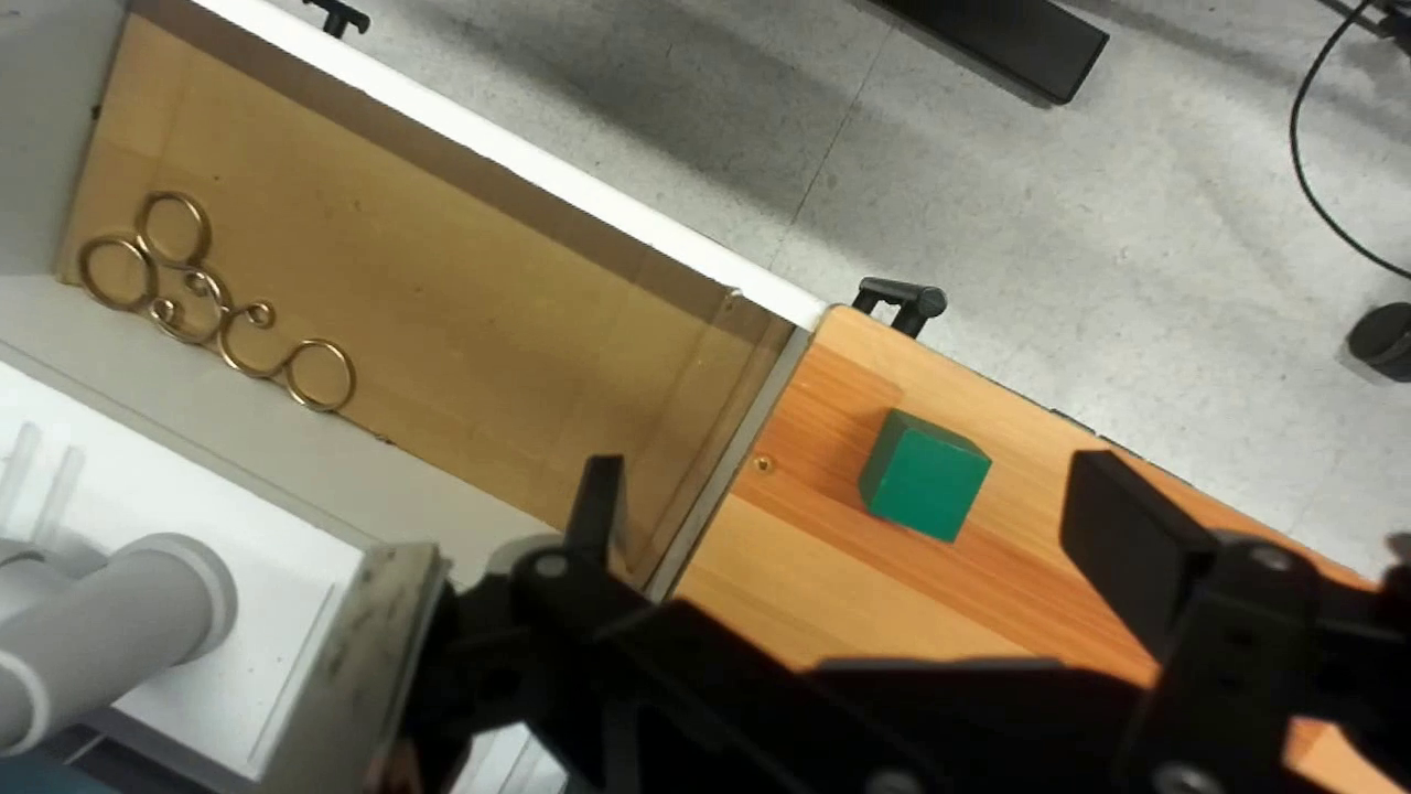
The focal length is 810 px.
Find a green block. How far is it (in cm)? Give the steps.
Position in the image: (923, 472)
Edges: (901, 524), (944, 427)
Size in pixels = √((944 − 901)² + (524 − 427)²) = 106 px
Real size ≈ 3.4 cm
Distance from the camera = focal length × real size ÷ size in pixels = 810 × 3.4 ÷ 106 = 26.0 cm
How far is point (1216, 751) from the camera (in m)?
0.07
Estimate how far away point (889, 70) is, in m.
0.80
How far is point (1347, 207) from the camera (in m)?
0.79
